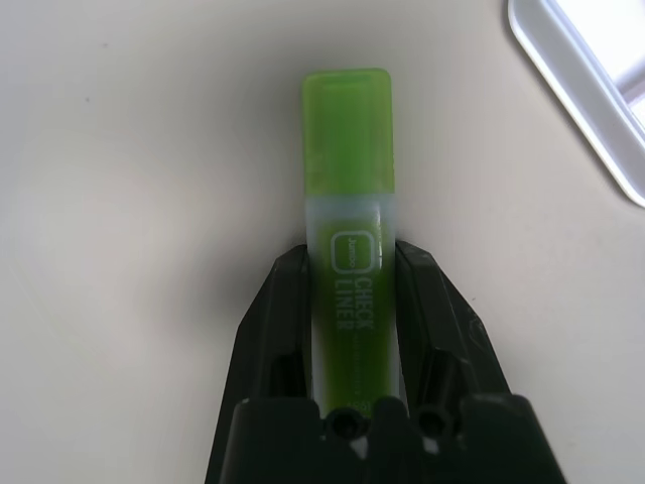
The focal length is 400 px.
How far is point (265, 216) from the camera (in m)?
0.12
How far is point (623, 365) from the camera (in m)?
0.12
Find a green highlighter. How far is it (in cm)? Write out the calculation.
Pixel: (346, 103)
Edge pixels: (308, 244), (394, 241)
Span in the image = sqrt((394 - 308)**2 + (244 - 241)**2) = 86 px
True span ~ 2.4 cm
Distance from the camera = focal length * true span / span in the image = 400 * 2.4 / 86 = 11.2 cm
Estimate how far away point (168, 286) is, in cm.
12.6
